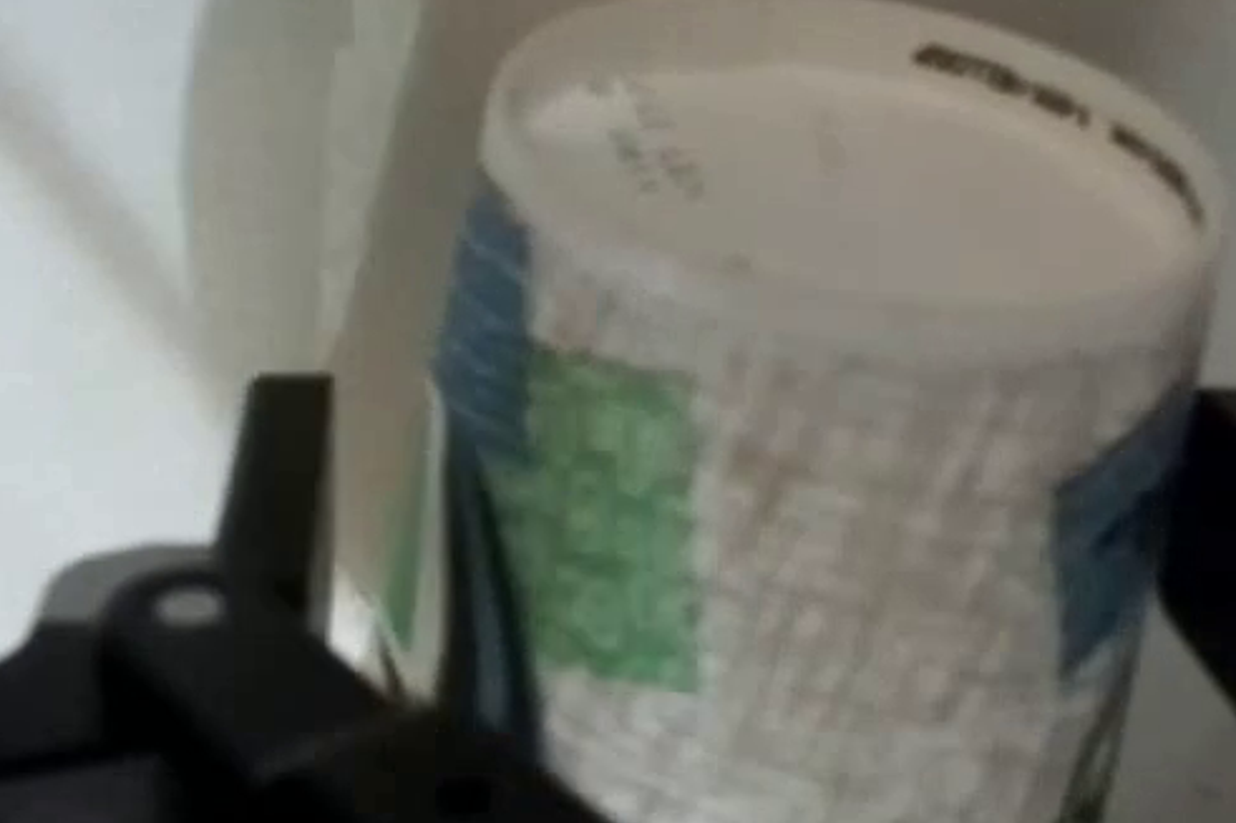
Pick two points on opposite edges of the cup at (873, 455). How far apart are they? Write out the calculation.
Actual size ~ 5.7 cm
Endpoints: (437, 368), (1158, 512)
Size in pixels = sqrt((1158 - 437)**2 + (512 - 368)**2) = 735 px
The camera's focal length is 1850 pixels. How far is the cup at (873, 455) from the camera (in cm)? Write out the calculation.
Depth = focal length * actual size / size in pixels = 1850 * 5.7 / 735 = 14.3 cm
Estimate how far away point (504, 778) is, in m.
0.10
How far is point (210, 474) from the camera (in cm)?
21.7
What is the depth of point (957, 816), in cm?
14.6
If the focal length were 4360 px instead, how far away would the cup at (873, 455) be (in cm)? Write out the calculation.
Depth = focal length * actual size / size in pixels = 4360 * 5.7 / 735 = 33.8 cm
